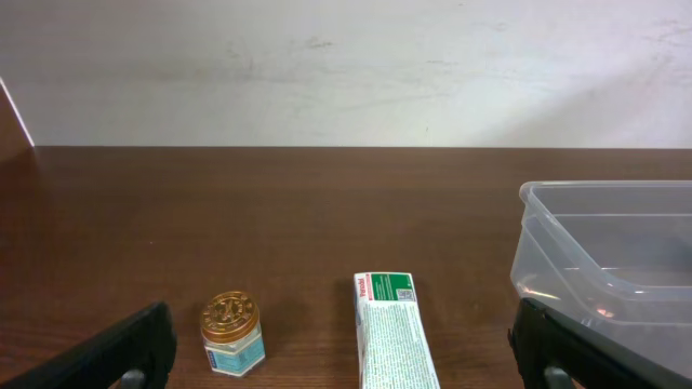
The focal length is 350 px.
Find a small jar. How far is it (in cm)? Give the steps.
Pixel: (231, 330)
Endpoints: (203, 338), (261, 330)
Span in pixels = sqrt((261 - 203)**2 + (338 - 330)**2) = 59 px
True span ~ 3.9 cm
Depth = focal length * true span / span in pixels = 350 * 3.9 / 59 = 23.1 cm
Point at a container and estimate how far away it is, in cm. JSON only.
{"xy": [633, 265], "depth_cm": 35.4}
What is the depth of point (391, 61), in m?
0.556
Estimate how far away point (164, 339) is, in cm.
9.0
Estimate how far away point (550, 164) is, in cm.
56.8
